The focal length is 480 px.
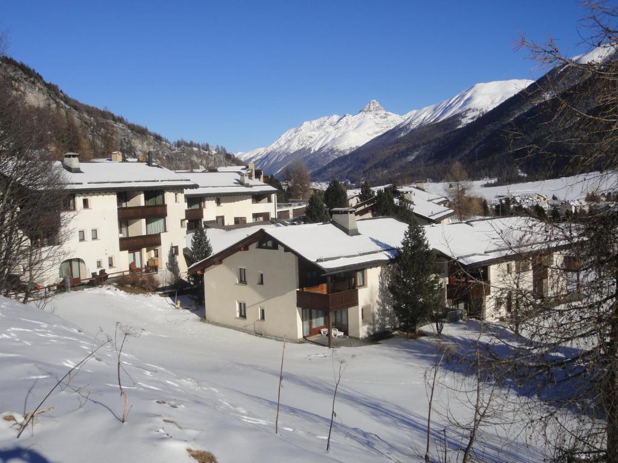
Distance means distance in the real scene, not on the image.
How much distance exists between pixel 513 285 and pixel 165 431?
5209 millimetres

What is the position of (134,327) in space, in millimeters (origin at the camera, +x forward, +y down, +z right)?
(25656, 5111, -9302)

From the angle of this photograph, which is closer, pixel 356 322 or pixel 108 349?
pixel 108 349

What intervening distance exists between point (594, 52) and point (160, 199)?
130 ft

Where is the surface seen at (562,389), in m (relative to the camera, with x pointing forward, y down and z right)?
(7.41, 2.44, 3.91)

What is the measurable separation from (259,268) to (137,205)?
17.7 m

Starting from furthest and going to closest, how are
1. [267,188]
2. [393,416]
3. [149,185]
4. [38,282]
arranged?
[267,188] > [149,185] > [38,282] > [393,416]

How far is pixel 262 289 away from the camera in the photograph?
27.5m

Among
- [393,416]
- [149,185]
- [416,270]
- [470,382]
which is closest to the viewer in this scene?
[393,416]

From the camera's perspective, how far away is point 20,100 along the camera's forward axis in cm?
2256

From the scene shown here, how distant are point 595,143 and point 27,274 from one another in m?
33.9

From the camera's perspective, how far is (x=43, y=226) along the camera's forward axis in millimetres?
24844

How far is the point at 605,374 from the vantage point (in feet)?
20.8

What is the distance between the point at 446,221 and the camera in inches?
2400

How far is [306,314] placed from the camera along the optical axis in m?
26.1

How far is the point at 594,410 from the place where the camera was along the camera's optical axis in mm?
6465

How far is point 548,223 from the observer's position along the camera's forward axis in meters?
6.78

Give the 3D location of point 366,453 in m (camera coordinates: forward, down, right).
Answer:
(7.98, 3.69, 0.95)

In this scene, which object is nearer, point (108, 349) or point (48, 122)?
point (108, 349)

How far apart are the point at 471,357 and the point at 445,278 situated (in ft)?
72.0

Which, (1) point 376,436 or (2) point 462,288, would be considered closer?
(1) point 376,436

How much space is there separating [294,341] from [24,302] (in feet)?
41.7

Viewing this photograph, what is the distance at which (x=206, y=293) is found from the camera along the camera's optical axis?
99.4 feet
